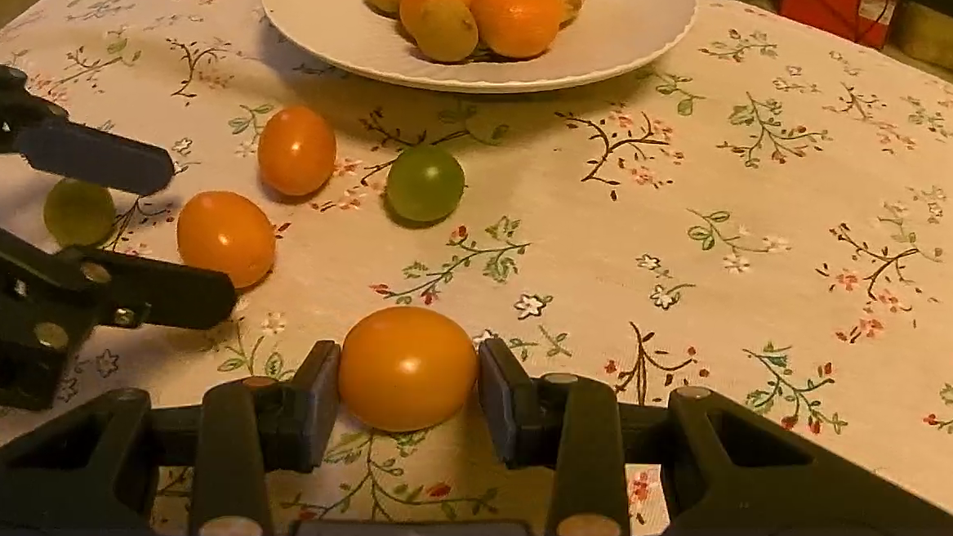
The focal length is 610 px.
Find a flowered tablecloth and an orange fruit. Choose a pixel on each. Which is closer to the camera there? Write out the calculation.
Flowered tablecloth: pixel (821, 191), depth ≈ 20.8 cm
Orange fruit: pixel (408, 368), depth ≈ 13.2 cm
Compare the depths: 13.2 < 20.8
Closer to the camera: orange fruit
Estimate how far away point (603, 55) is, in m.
0.234
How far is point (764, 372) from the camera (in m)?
0.160
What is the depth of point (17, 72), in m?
0.174
